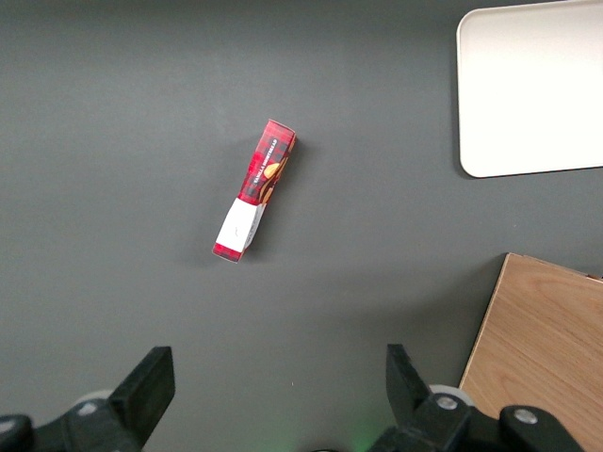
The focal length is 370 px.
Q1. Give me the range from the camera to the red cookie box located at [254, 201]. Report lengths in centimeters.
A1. about 52.2 cm

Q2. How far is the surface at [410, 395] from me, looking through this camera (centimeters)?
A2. about 11.3 cm

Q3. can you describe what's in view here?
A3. a slim red and white package lies at an angle on a plain grey surface. there's a pale tray at the upper right and a wood-grain board or box at the lower right, both cut off by the frame. two black gripper fingers poke in from the bottom edge.

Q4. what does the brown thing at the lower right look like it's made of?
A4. it looks like wood, or something with a wood-grain finish.

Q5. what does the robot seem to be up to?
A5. it looks like the open gripper is positioned over a table, maybe to pick up one of the items.

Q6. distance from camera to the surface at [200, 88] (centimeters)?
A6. about 59.7 cm

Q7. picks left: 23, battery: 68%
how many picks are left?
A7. there are 23 picks left.

